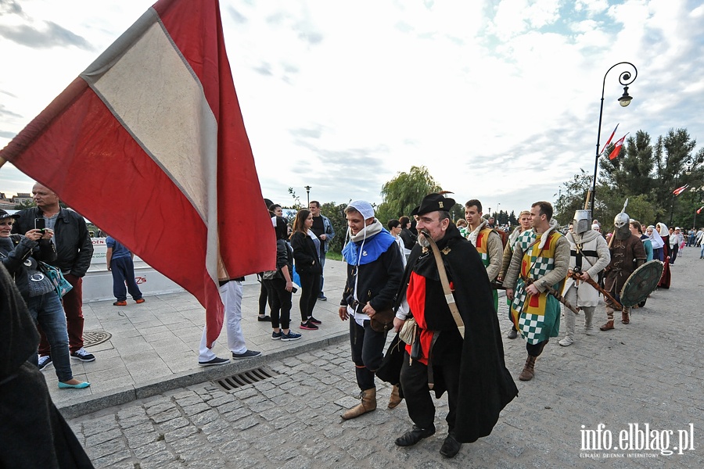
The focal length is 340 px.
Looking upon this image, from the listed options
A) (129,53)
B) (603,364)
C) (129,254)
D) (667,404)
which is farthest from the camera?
(129,254)

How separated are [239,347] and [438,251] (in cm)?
351

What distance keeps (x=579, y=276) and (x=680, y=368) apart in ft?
5.69

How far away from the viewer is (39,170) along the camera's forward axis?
5.30 ft

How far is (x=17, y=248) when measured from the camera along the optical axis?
333cm

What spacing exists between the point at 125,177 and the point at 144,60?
2.25ft

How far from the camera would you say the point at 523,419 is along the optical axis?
3.47m

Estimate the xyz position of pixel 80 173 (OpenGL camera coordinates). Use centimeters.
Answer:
(-146, 33, -181)

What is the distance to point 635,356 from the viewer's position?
17.1 feet

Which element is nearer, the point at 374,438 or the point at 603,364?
the point at 374,438

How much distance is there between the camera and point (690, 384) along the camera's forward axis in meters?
4.27

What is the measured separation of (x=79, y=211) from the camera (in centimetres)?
174

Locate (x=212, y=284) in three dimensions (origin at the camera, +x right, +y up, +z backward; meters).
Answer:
(-0.87, -0.31, -2.09)

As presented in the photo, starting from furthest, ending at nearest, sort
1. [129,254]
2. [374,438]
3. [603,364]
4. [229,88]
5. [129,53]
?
[129,254], [603,364], [374,438], [229,88], [129,53]

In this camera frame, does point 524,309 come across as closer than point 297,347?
Yes

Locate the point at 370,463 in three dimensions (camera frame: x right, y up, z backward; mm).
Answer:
(155, -1928, -2832)

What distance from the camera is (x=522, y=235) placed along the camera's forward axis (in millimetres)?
4824

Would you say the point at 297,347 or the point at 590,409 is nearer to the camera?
the point at 590,409

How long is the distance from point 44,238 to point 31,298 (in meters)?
0.69

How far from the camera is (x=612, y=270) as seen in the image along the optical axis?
7516 millimetres

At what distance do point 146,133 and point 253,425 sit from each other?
9.61 feet

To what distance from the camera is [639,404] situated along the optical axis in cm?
378

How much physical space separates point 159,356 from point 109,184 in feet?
12.8
